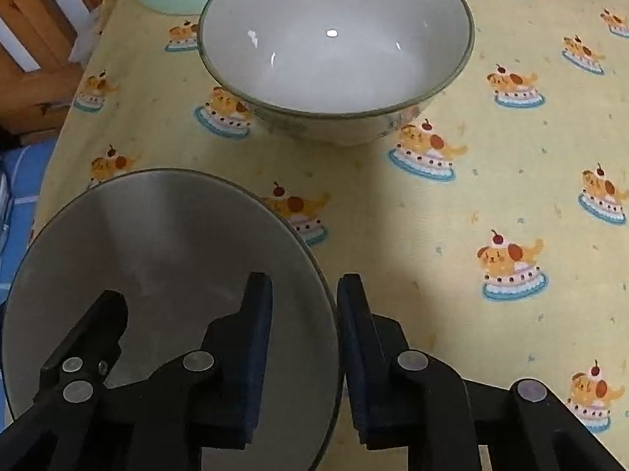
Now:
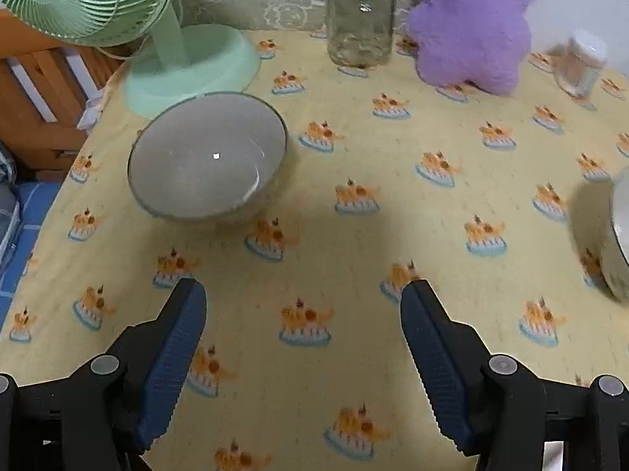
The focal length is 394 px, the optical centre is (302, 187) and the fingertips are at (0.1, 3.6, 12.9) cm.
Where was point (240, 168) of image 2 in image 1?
[374, 47]
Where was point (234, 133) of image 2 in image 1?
out of view
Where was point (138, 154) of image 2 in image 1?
[213, 22]
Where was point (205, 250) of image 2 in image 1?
[332, 176]
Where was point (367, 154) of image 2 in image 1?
[505, 35]
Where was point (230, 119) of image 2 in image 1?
out of view
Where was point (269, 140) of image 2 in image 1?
[418, 4]
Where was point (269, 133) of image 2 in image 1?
out of view
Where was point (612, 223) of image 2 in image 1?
out of view
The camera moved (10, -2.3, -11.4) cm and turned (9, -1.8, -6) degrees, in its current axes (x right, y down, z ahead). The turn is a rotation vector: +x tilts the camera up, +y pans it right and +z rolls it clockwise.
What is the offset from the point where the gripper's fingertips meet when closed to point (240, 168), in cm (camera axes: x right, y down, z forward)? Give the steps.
Match in image 1: (374, 47)
Lens distortion: small
Corrected for the turn = (374, 47) rotated by (-9, 1.8, 6) degrees = (394, 121)
Parallax in x = 394 - 240 = 154 px
Pixels from centre = 394 - 302 = 92 px
Depth = (focal length * move right - pixels from centre * move ahead) / parallax = (394 * 10 - 92 * (-11.4)) / 154 = (3940 - (-1048.8)) / 154 = 4988.8 / 154 = 32.4 cm
Right of the camera = (x - centre x) * depth / focal length = (240 - 302) * 32.4 / 394 = -5.1 cm
Down from the camera = (y - centre y) * depth / focal length = (168 - 187) * 32.4 / 394 = -1.6 cm
Offset = (right, down, depth) - fingertips = (-5.1, -1.6, 32.4) - (0.1, 3.6, 12.9) = (-5.2, -5.2, 19.5) cm
If I closed now, would that point be between the fingertips? no
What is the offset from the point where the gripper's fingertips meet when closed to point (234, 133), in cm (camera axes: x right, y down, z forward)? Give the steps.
Match in image 1: out of view, so can't triangulate
Estimated depth ≈ 32.7 cm
Right of the camera = (x - centre x) * depth / focal length = (234 - 302) * 32.7 / 394 = -5.6 cm
Down from the camera = (y - centre y) * depth / focal length = (133 - 187) * 32.7 / 394 = -4.5 cm
Offset = (right, down, depth) - fingertips = (-5.6, -4.5, 32.7) - (0.1, 3.6, 12.9) = (-5.7, -8.1, 19.8) cm
If I closed now, would that point be between the fingertips? no
